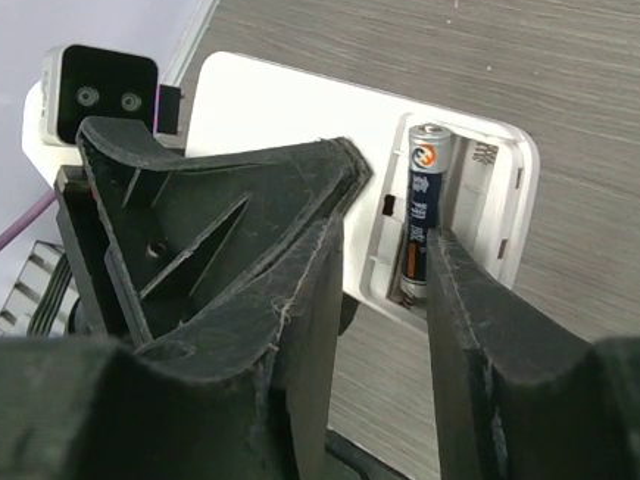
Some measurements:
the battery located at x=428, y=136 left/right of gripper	Right
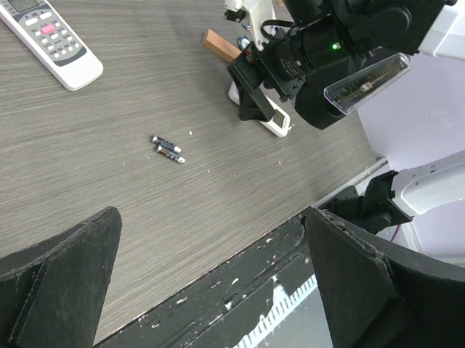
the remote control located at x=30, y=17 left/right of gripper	Left
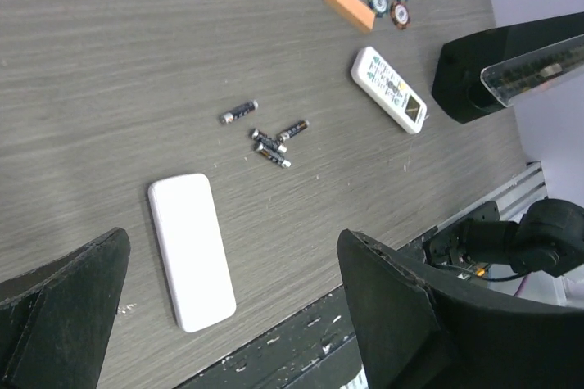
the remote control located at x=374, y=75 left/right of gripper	Right
